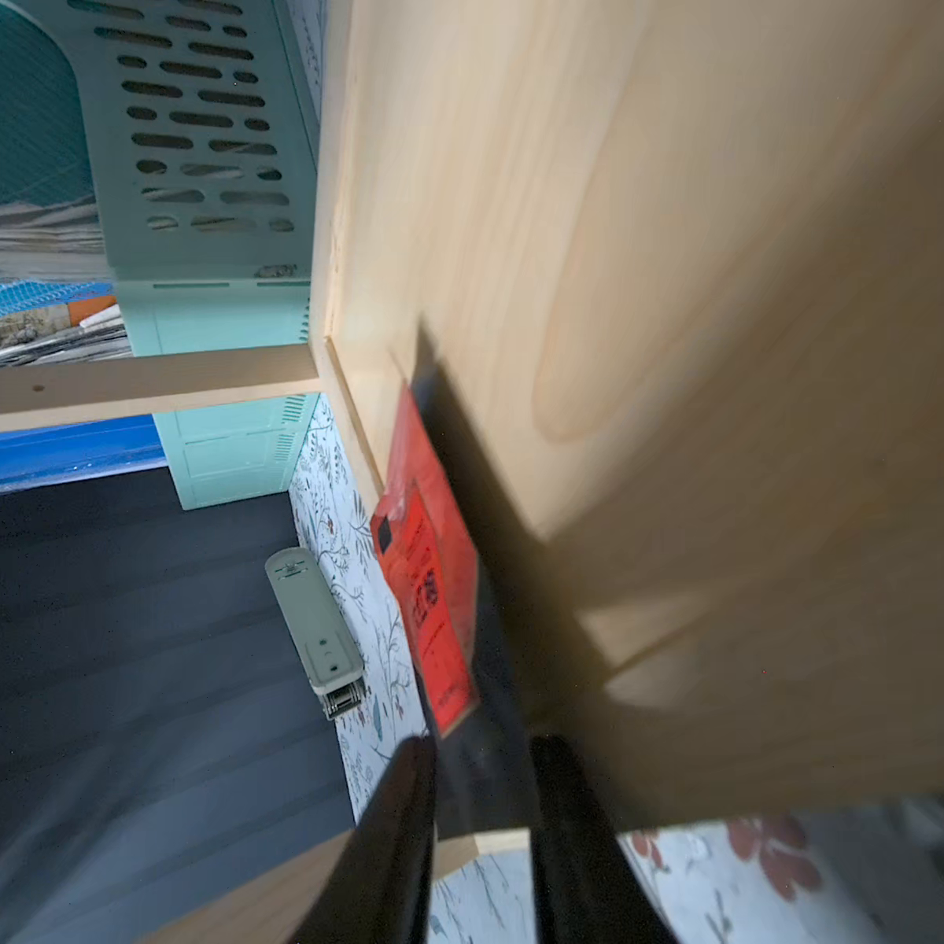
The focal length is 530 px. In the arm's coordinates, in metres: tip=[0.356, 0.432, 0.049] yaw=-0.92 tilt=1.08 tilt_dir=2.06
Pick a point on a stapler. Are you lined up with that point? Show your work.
Stapler: at (318, 634)
Spot straight below the gripper: (542, 740)
Error right in the image ≈ -0.259 m
Error up in the image ≈ -0.139 m, after correcting for the viewing angle (in raw pixels, the point is above the landing spot)
Image right, in the arm's axes = (cos(yaw), sin(yaw)) = (cos(-0.92), sin(-0.92)) = (0.606, -0.796)
Image up, in the arm's axes = (-sin(yaw), cos(yaw)) = (0.796, 0.606)
Move = error right × image right + error up × image up = -0.259 × (0.606, -0.796) + (-0.139) × (0.796, 0.606) = (-0.268, 0.122) m
New position = tip + move = (0.356, 0.432) + (-0.268, 0.122) = (0.088, 0.554) m
Length of the move = √((-0.268)² + 0.122²) = 0.294 m
Lined up (within 0.02 m)? 0.294 ≥ 0.02, so no
